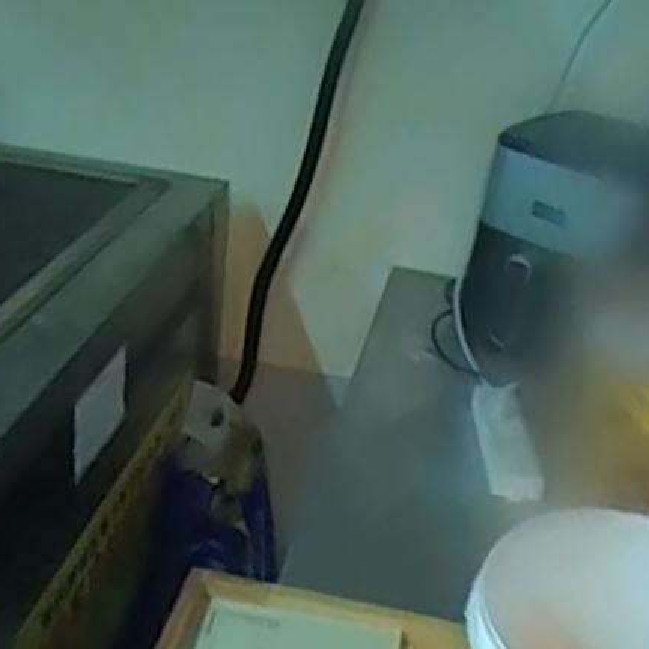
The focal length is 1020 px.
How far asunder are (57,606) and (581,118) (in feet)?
3.14

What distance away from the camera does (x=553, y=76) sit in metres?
1.42

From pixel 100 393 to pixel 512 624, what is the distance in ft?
1.74

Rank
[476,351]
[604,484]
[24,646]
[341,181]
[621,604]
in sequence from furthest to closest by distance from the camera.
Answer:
[341,181] → [476,351] → [24,646] → [604,484] → [621,604]

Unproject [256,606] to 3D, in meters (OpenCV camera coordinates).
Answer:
(-0.056, 0.233, 0.849)

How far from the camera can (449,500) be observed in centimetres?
109.0

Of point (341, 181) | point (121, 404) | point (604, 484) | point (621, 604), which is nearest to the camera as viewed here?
point (621, 604)

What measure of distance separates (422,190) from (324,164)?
0.555 ft

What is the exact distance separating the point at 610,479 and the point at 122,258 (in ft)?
2.02

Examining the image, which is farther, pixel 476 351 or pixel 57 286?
pixel 476 351

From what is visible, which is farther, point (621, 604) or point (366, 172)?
point (366, 172)

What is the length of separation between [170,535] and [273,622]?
61.2 cm

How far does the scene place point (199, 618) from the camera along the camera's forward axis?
2.701 ft

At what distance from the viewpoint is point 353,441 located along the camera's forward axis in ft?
3.70

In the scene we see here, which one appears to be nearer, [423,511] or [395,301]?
[423,511]

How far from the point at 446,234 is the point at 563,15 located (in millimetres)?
386

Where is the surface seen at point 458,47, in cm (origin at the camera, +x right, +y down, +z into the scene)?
(18.8, -38.9, 143.5)

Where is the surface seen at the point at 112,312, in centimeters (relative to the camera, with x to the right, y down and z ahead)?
(-22.7, -1.3, 109.4)

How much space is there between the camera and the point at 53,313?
1083 millimetres

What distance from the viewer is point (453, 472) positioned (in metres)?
1.14

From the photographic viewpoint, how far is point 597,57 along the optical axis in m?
1.41

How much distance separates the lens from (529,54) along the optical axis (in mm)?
1424

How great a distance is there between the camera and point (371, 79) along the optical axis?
1453mm
